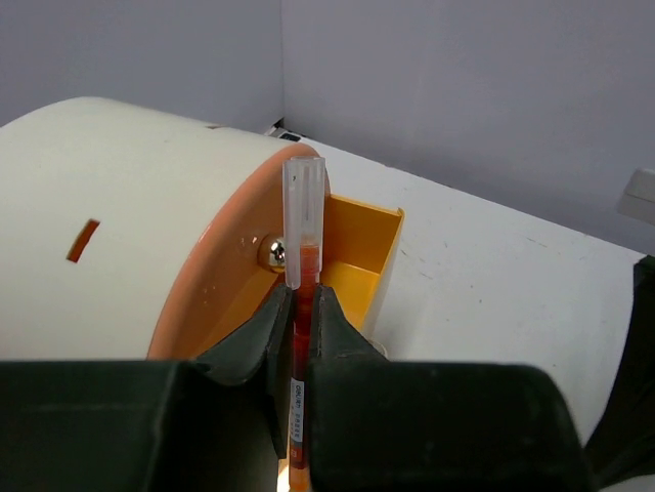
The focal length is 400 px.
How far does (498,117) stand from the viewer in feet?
1.848

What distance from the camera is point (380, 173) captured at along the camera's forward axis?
630 mm

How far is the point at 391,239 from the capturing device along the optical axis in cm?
32.4

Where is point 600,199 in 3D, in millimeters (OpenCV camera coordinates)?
(397, -72, 562)

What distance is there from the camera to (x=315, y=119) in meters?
0.725

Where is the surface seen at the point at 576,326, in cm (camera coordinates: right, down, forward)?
(29.0, 8.6, 44.9)

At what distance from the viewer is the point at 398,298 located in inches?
18.44

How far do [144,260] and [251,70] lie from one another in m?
0.529

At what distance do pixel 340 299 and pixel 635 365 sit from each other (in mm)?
204

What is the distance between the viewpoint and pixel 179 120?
25.7 centimetres

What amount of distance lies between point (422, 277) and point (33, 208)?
0.400m

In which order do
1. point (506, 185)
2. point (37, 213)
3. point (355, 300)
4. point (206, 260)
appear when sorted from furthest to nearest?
point (506, 185)
point (355, 300)
point (37, 213)
point (206, 260)

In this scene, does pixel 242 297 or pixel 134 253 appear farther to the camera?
pixel 242 297

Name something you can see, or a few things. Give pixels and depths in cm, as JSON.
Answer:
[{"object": "open yellow drawer", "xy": [363, 236], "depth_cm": 33.6}, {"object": "slim red pen", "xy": [304, 220], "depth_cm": 12.9}]

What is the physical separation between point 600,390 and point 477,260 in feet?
0.617

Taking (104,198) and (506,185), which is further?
(506,185)

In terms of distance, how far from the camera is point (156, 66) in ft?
1.534

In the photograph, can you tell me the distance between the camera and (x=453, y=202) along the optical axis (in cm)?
58.9
